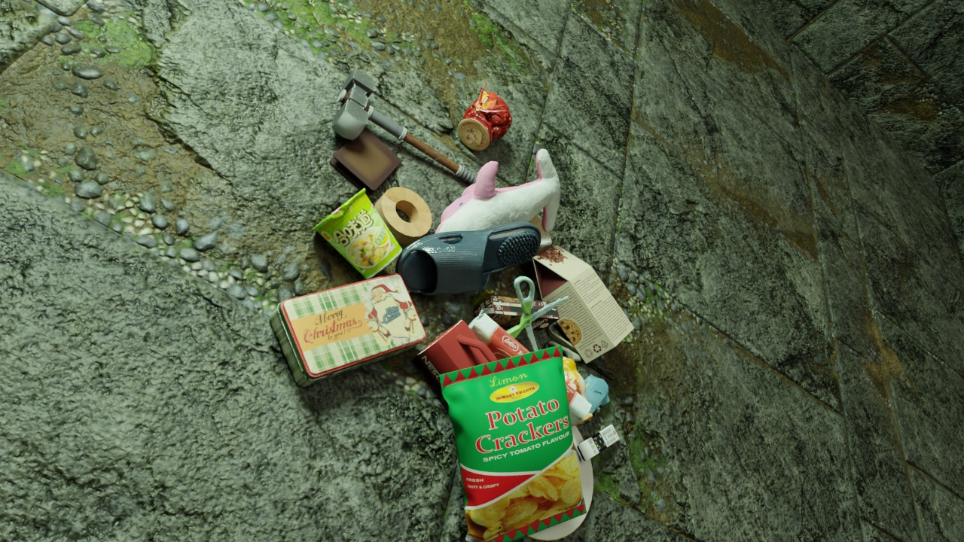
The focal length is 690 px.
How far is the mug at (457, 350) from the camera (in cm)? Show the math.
Edges: (434, 377), (480, 340)
Physical size ≈ 8.7 cm
Size in pixels = √((480 - 434)² + (377 - 340)²) = 59 px
Depth = focal length · physical size / size in pixels = 690 · 8.7 / 59 = 101.7 cm
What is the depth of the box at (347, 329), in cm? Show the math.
Edges: (281, 349), (413, 302)
Physical size ≈ 19.6 cm
Size in pixels = √((413 - 281)² + (349 - 302)²) = 140 px
Depth = focal length · physical size / size in pixels = 690 · 19.6 / 140 = 96.6 cm
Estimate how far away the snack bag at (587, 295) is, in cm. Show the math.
Edges: (542, 251), (611, 349)
Physical size ≈ 21.6 cm
Size in pixels = √((611 - 542)² + (349 - 251)²) = 120 px
Depth = focal length · physical size / size in pixels = 690 · 21.6 / 120 = 124.2 cm
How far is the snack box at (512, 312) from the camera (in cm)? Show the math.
Edges: (475, 309), (558, 319)
Physical size ≈ 13.9 cm
Size in pixels = √((558 - 475)² + (319 - 309)²) = 84 px
Depth = focal length · physical size / size in pixels = 690 · 13.9 / 84 = 114.2 cm
